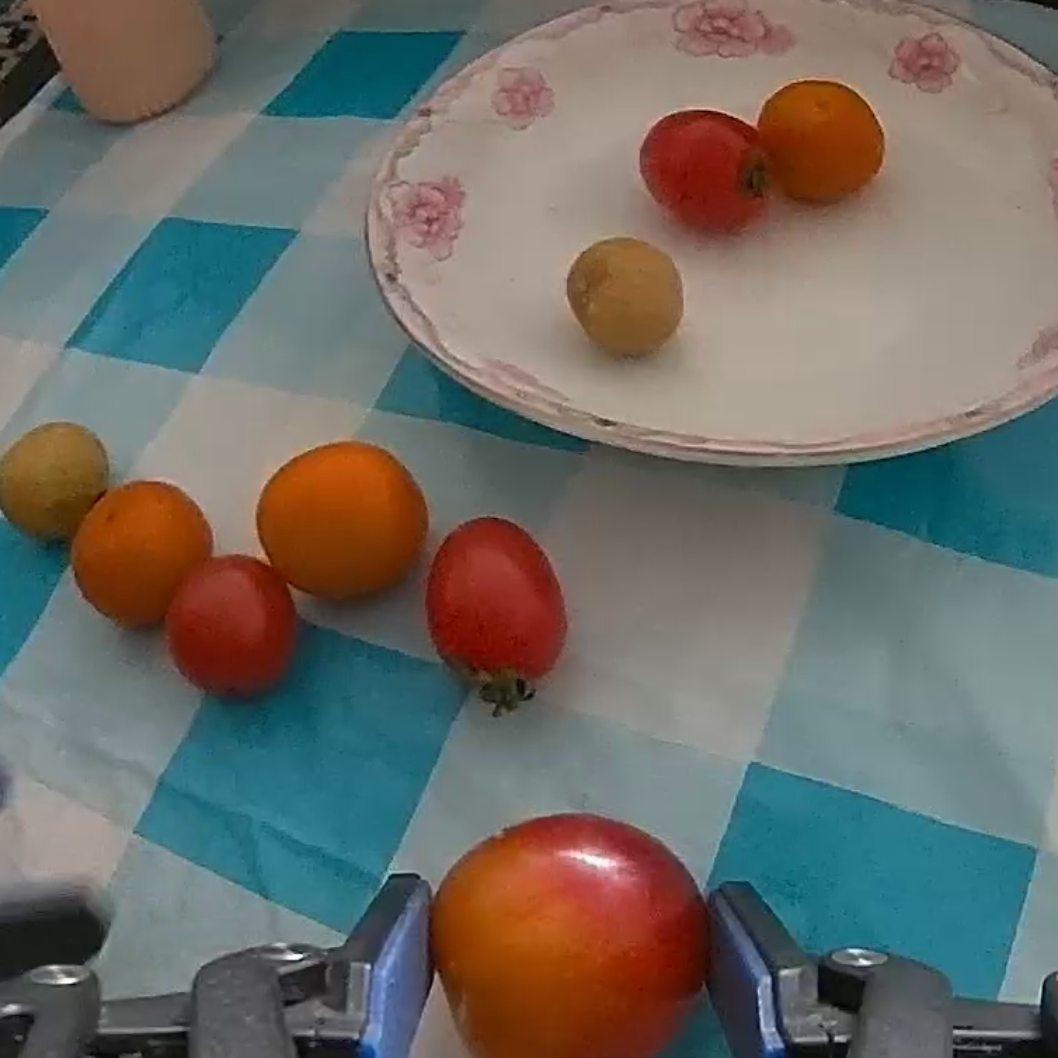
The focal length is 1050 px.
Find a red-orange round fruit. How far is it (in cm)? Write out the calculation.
Location: (568, 954)
Endpoints: (446, 997), (705, 901)
Apparent size = √((705 - 446)² + (997 - 901)²) = 276 px
Physical size ≈ 3.6 cm
Depth = focal length · physical size / apparent size = 1050 · 3.6 / 276 = 13.7 cm
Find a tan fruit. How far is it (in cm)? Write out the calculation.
Location: (625, 295)
Endpoints: (567, 298), (684, 298)
Apparent size = 684 - 567 = 117 px
Physical size ≈ 2.5 cm
Depth = focal length · physical size / apparent size = 1050 · 2.5 / 117 = 22.4 cm
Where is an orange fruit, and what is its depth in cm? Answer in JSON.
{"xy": [821, 141], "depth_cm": 22.5}
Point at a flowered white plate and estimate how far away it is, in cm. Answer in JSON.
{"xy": [912, 337], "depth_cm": 21.7}
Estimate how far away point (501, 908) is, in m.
0.13
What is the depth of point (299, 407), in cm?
24.6
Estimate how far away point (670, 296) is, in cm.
21.2
